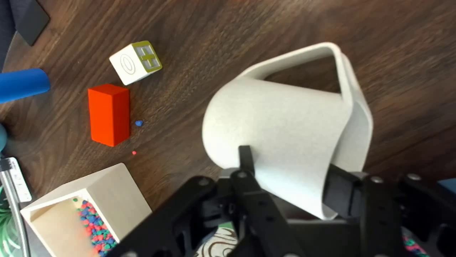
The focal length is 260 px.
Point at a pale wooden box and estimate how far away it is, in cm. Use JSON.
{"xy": [118, 200], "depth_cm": 31.7}
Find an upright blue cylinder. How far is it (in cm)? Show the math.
Location: (23, 85)
Opposite edges: (21, 70), (25, 97)
Apparent span = sqrt((25 - 21)**2 + (97 - 70)**2) = 27 px
Physical span ~ 3.2 cm
Distance = focal length * physical span / apparent span = 260 * 3.2 / 27 = 30.8 cm
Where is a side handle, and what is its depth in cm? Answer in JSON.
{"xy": [299, 59], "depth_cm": 22.4}
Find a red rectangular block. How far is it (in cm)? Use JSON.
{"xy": [107, 115], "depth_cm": 28.3}
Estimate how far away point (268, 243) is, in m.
0.076
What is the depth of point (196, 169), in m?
0.314
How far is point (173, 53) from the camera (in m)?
0.266
